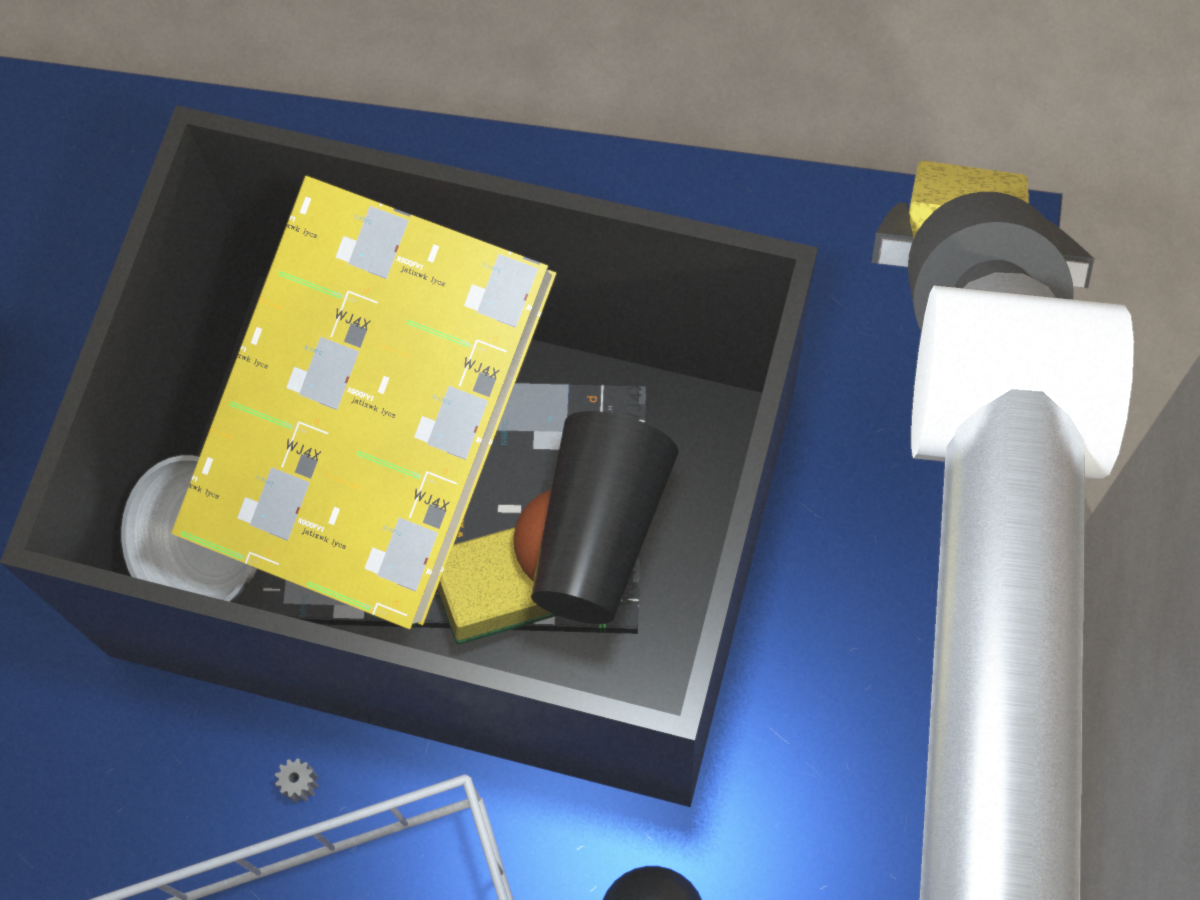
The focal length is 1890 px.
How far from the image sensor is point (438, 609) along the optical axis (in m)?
1.250

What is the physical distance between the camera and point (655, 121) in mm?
2244

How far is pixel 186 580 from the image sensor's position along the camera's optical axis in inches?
46.36

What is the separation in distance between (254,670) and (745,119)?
1.256m

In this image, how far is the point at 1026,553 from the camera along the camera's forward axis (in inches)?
30.85

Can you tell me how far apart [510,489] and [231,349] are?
228 millimetres

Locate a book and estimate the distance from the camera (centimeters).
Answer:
[363, 402], 108.0 centimeters

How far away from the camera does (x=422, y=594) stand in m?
1.073

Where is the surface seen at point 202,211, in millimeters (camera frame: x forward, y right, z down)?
(1212, -254, -153)

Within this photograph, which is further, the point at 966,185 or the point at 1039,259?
the point at 966,185

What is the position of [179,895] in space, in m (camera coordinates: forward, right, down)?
(1.184, -0.263, 0.279)

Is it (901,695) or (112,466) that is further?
(901,695)

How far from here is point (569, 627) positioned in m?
1.246

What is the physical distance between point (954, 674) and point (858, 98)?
157.0 cm

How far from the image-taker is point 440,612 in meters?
1.249

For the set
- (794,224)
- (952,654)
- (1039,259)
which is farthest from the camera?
(794,224)

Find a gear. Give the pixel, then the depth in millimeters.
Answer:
[295, 774], 1219 millimeters

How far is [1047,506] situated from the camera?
2.616 feet

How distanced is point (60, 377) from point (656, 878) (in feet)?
1.811
